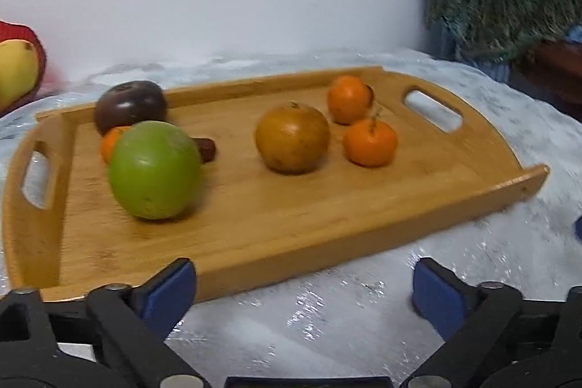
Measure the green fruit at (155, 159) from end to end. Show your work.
Physical span ~ 5.8 cm
Endpoints: (155, 120), (155, 219)
Apparent span = 219 - 120 = 99 px
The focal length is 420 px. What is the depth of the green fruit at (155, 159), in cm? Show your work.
Distance = focal length * physical span / apparent span = 420 * 5.8 / 99 = 24.6 cm
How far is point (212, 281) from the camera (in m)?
0.200
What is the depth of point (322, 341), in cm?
19.6
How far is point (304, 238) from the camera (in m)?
0.219
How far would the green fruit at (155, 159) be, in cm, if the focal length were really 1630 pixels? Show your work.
Distance = focal length * physical span / apparent span = 1630 * 5.8 / 99 = 95.5 cm
